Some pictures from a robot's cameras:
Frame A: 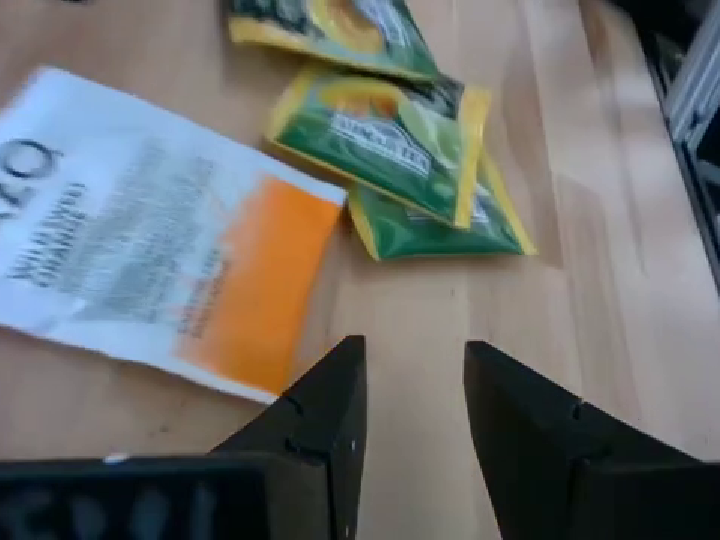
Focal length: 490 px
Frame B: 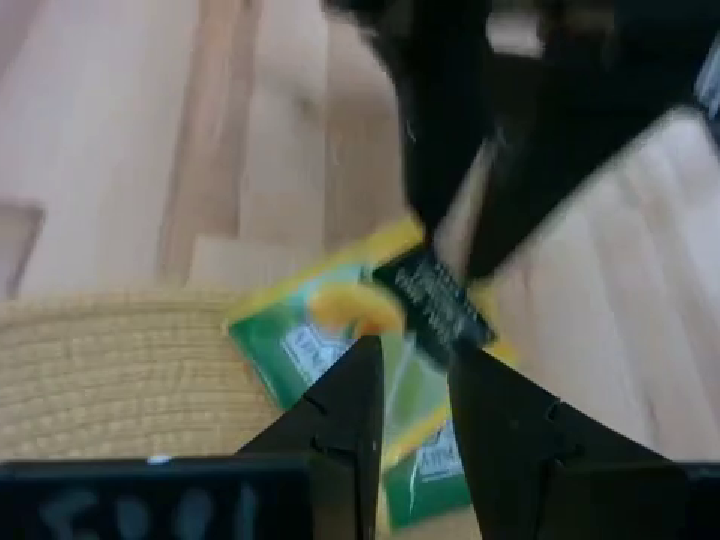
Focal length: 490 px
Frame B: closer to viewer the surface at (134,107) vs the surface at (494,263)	surface at (494,263)
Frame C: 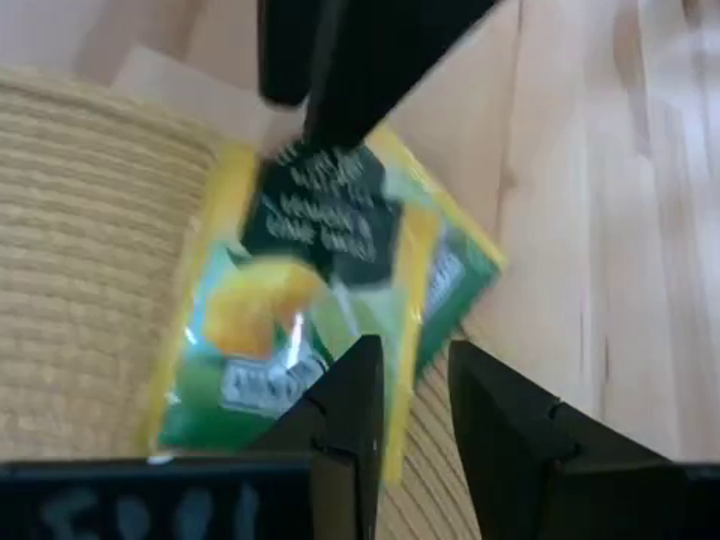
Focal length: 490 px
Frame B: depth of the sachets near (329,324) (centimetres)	15
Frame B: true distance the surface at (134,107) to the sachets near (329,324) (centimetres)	11
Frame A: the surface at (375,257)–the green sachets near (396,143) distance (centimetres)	4
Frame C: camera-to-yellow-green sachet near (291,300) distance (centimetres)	12
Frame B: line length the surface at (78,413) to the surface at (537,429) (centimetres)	12
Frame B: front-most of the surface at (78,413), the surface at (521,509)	surface at (521,509)
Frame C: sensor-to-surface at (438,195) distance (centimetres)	15
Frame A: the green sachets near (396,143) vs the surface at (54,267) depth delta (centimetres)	5
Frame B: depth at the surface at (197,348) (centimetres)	15
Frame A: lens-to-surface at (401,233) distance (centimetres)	14
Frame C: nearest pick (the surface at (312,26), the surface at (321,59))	surface at (321,59)
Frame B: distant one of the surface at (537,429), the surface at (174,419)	surface at (174,419)
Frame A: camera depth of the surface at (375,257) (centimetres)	14
